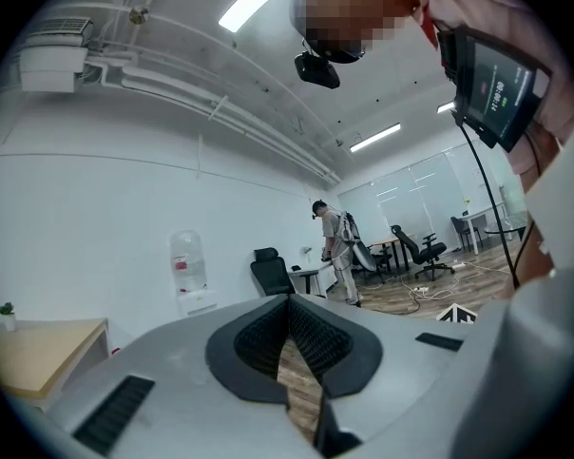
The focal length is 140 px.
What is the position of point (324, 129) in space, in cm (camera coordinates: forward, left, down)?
(306.4, -94.0, -247.7)

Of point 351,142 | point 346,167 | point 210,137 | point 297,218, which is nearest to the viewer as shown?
point 210,137

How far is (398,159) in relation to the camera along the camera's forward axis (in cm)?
302.4

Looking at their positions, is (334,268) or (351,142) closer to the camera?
(334,268)

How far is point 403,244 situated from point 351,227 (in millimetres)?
1677

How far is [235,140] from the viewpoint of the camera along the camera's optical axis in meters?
2.002

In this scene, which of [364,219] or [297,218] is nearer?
[297,218]

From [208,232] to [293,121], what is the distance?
280.4 centimetres

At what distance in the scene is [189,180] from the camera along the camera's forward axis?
4.343 feet

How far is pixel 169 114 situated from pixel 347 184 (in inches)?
171.17

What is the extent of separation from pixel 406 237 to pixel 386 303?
4.120ft

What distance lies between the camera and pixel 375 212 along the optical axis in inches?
139.20

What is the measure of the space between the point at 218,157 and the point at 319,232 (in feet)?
8.238

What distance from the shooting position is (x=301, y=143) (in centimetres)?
311.3

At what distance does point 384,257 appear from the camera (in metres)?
2.535

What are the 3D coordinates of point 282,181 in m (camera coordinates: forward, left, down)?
(2.671, 0.081, -0.916)

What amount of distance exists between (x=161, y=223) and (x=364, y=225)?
167.54 inches

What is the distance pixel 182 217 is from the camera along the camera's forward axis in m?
1.199

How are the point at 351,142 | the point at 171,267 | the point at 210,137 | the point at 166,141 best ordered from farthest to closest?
the point at 351,142 > the point at 210,137 > the point at 166,141 > the point at 171,267

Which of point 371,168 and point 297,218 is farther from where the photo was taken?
point 371,168

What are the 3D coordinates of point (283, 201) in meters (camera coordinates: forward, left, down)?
(2.506, 0.058, -0.489)

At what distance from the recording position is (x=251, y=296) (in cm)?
153.2

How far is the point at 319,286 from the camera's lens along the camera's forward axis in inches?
96.59
